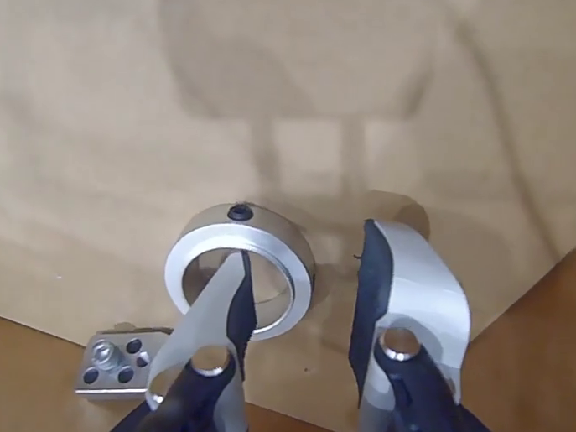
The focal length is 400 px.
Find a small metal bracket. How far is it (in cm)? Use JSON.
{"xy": [116, 361], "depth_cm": 15.6}
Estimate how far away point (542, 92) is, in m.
0.106
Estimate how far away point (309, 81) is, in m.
0.108
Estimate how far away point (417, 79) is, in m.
0.106
